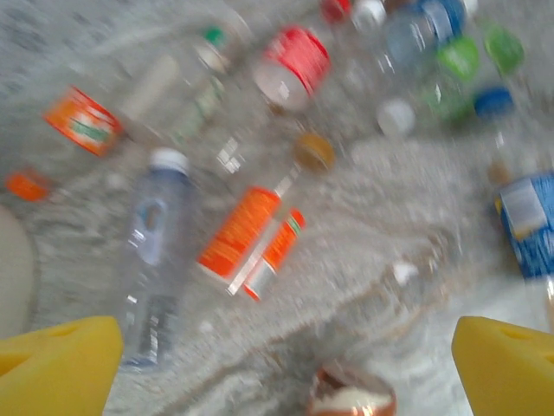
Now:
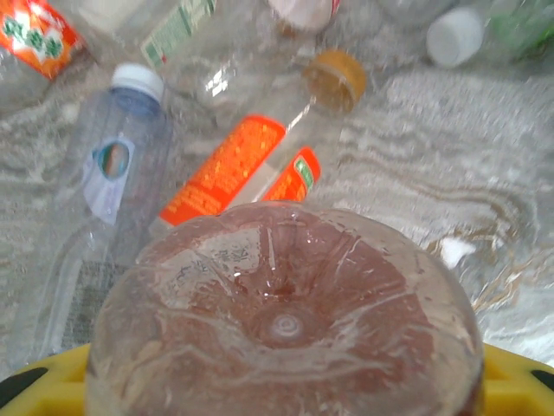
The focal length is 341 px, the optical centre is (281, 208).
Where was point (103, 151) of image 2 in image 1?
[145, 211]
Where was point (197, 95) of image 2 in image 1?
[212, 165]
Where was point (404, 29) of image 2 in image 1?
[362, 106]
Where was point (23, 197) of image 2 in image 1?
[85, 247]
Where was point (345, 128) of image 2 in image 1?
[323, 186]
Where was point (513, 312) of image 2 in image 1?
[445, 313]
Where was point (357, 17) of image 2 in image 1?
[327, 98]
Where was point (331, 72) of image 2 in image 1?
[309, 151]
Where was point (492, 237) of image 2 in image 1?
[429, 260]
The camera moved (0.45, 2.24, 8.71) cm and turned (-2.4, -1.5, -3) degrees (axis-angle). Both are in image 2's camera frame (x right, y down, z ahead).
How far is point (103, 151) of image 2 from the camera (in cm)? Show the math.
Match in image 1: (145, 211)
Lens distortion: small
With the camera's turn undone = (145, 211) rotated by (2.4, 1.5, 3) degrees = (156, 190)
Shift in x = 156 - 103 = 53 px
Pixels from centre = 156 - 281 = -125 px
Depth = (focal length × move right - pixels from centre × move ahead) / shift = (341 × 0.45 - (-125) × 8.71) / 53 = (153.45 - (-1088.75)) / 53 = 1242.2 / 53 = 23.4 cm
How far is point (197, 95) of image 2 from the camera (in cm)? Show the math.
Match in image 1: (212, 165)
Lens distortion: small
With the camera's turn undone = (212, 165) rotated by (2.4, 1.5, 3) degrees = (224, 147)
Shift in y = 147 - 95 = 52 px
Pixels from centre = 147 - 208 = -61 px
Depth = (focal length × move down - pixels from centre × move ahead) / shift = (341 × 2.24 - (-61) × 8.71) / 52 = (763.84 - (-531.31)) / 52 = 1295.15 / 52 = 24.9 cm
